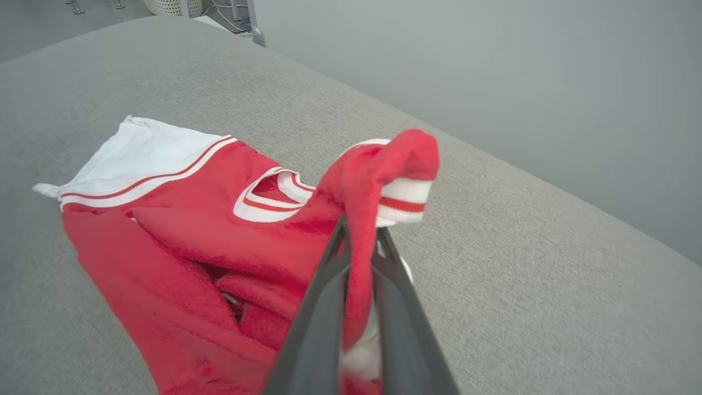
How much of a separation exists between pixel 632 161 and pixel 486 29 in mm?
327

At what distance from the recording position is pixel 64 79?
1.144ft

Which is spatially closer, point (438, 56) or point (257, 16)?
point (438, 56)

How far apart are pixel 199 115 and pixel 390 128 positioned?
238mm

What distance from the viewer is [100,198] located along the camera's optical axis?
0.746ft

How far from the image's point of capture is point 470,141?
0.581 metres

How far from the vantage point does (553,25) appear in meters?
0.381

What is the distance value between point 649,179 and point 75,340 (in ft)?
2.471

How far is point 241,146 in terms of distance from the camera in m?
0.279

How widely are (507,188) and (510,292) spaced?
0.137m

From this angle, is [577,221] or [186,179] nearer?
[186,179]

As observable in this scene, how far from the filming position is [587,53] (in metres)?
0.377

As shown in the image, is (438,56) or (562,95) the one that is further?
(438,56)

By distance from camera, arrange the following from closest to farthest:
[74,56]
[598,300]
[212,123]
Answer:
1. [598,300]
2. [212,123]
3. [74,56]

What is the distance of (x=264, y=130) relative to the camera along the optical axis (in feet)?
1.036

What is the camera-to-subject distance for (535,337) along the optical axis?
212 millimetres

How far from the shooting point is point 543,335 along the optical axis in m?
0.214

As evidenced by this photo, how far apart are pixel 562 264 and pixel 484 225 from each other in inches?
3.21

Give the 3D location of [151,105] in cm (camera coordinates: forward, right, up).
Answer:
(32.4, -24.4, 11.4)

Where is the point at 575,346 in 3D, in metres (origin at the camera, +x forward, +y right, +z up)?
(0.212, 0.185, -0.122)

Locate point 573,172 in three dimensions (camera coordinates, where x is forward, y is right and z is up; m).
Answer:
(0.496, 0.423, 0.048)

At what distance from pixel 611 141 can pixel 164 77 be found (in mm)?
696

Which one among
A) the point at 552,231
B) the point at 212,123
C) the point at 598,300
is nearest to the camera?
the point at 598,300
